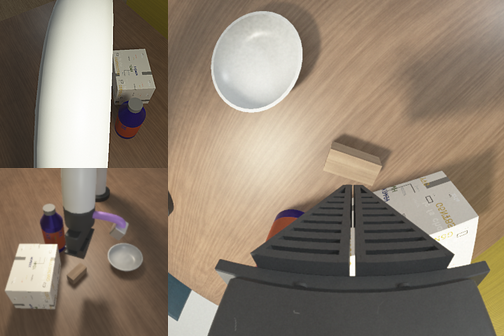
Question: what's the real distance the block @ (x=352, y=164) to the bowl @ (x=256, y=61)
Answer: 13.9 cm.

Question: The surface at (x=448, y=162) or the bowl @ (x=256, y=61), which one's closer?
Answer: The bowl @ (x=256, y=61).

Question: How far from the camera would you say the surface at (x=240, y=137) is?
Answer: 19.9 cm.

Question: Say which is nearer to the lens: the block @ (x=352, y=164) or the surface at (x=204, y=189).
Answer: The block @ (x=352, y=164).

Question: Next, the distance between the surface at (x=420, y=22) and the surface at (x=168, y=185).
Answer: 41.3 cm.

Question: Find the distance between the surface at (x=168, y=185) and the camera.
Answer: 24.3 cm.

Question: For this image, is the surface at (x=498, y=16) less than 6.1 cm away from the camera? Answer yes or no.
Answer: No.

